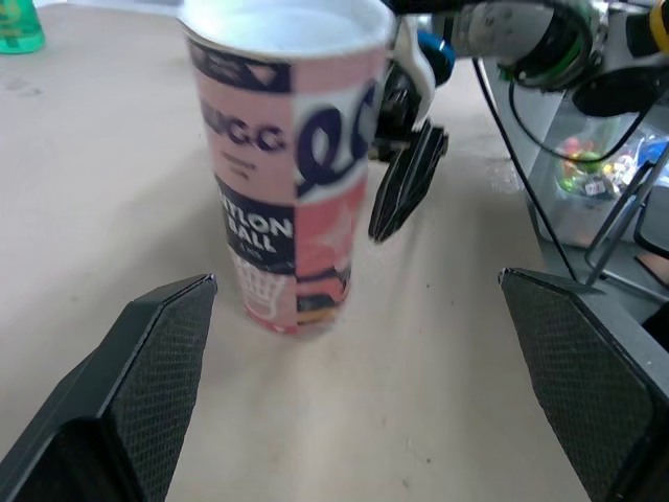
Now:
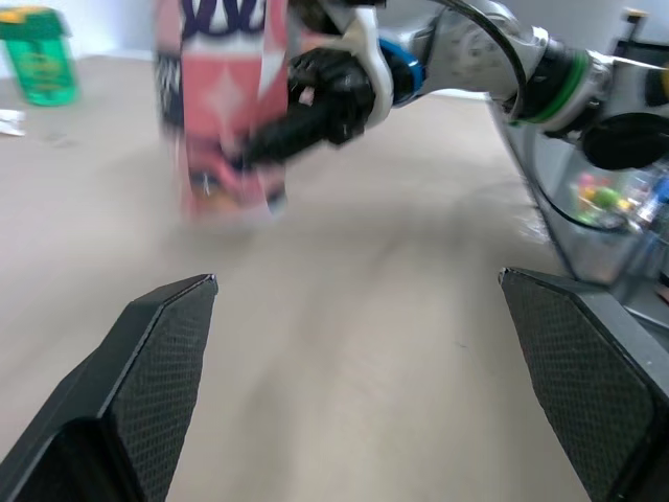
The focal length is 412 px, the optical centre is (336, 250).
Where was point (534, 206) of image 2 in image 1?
[508, 158]
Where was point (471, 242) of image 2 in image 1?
[445, 192]
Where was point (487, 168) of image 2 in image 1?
[466, 123]
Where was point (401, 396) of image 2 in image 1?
[368, 333]
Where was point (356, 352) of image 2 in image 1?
hidden
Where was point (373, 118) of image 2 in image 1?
moved
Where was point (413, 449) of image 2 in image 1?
[376, 379]
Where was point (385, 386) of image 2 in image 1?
[352, 324]
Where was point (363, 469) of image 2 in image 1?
[327, 397]
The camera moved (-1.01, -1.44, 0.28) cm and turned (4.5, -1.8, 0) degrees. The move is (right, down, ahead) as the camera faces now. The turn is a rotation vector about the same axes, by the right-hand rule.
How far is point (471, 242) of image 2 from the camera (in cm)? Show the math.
Match in image 1: (445, 192)
Lens distortion: small
With the camera's turn undone = (445, 192) rotated by (-4.5, 1.8, 0) degrees = (458, 224)
Disparity in y = 224 - 242 = -18 px
Pixels from centre = 224 - 250 = -26 px
Depth = (focal length * move down - pixels from centre * move ahead) / disparity = (412 * (-1.44) - (-26) * 0.28) / (-18) = (-593.28 - (-7.28)) / (-18) = -586 / (-18) = 32.6 cm
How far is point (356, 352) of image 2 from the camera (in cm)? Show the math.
Match in image 1: hidden, so can't triangulate
Estimated depth ≈ 23.4 cm
